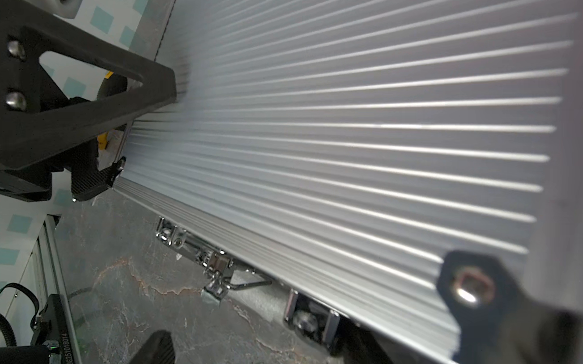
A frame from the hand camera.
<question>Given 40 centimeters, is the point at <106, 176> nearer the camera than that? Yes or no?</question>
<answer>yes</answer>
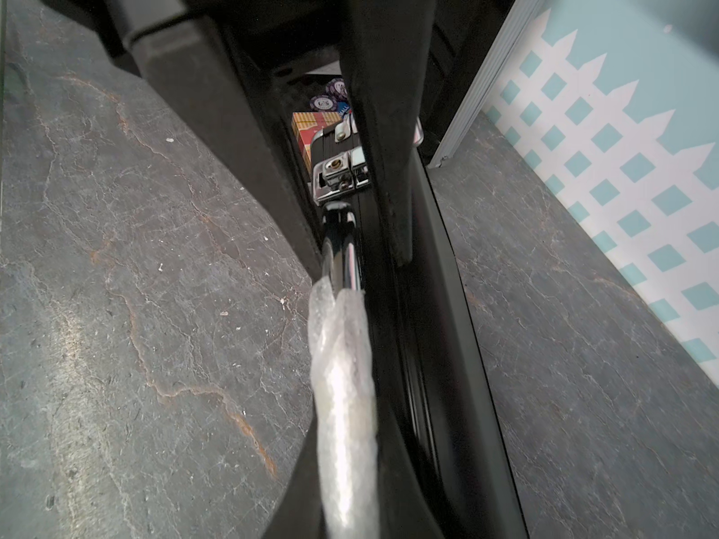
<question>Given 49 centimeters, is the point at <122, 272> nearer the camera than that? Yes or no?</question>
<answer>yes</answer>
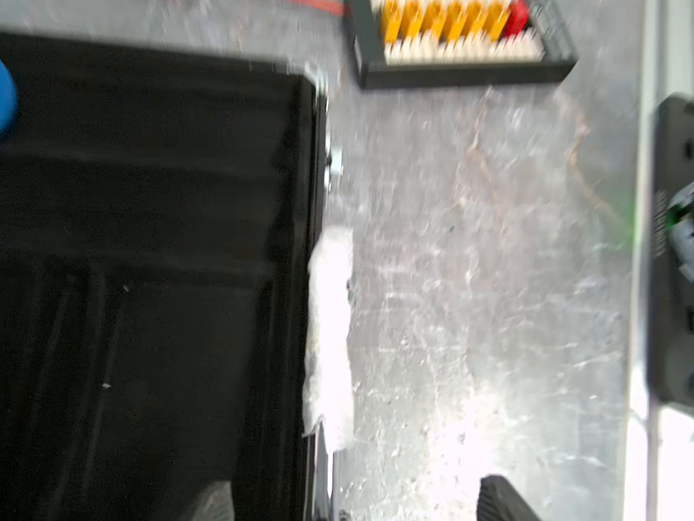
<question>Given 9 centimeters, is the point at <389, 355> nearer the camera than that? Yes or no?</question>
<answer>no</answer>
